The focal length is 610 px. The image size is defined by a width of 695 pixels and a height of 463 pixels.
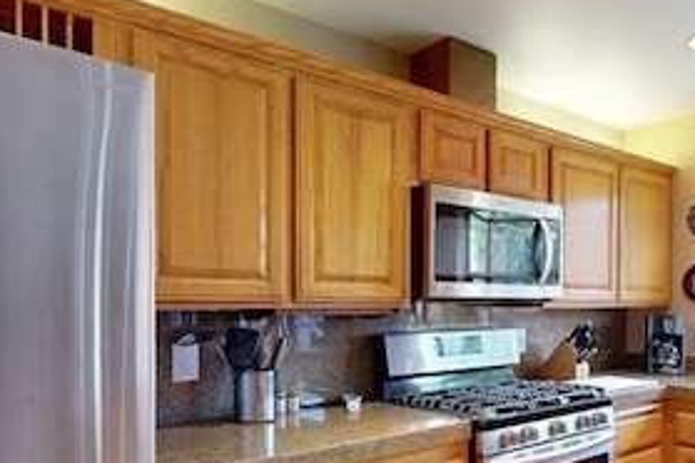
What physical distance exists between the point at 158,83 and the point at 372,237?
0.82 m

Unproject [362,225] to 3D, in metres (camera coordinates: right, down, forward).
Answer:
(0.08, -0.01, 2.25)

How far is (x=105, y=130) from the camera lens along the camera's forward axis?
4.52ft

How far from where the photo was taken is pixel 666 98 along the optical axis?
3129mm

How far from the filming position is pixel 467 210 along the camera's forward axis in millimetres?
2414

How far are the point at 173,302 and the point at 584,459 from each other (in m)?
1.59

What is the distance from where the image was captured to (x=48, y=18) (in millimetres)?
1896

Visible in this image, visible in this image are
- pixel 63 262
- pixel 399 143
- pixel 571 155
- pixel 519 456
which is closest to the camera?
pixel 63 262

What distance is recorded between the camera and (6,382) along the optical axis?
3.94 ft

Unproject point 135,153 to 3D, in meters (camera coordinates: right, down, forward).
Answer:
(-0.41, -0.15, 1.41)

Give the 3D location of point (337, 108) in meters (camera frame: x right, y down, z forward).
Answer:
(0.00, -0.42, 2.24)

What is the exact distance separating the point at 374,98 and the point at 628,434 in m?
1.80

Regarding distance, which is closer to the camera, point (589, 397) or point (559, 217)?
point (589, 397)

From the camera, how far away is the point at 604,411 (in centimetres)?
225

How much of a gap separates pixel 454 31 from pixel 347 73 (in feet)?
2.05

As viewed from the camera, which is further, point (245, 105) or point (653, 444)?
point (653, 444)

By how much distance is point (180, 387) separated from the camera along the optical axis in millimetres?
2132

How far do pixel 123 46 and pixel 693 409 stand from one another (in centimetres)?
263

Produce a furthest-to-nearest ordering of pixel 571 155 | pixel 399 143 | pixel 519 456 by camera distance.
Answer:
pixel 571 155 → pixel 399 143 → pixel 519 456

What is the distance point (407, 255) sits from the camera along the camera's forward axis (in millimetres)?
2339

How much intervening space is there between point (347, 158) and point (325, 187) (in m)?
0.15

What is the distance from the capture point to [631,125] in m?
3.63

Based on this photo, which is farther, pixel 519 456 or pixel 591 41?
pixel 591 41
